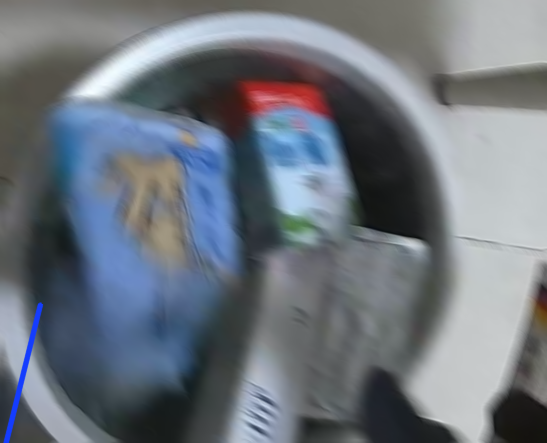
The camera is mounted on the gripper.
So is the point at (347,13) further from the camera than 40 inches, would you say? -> nope
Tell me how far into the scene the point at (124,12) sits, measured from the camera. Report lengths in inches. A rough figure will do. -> 15
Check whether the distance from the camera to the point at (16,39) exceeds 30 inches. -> nope
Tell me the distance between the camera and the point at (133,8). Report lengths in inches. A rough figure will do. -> 15
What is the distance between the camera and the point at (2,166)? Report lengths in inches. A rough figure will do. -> 14
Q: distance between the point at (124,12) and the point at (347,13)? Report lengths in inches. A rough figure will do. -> 9
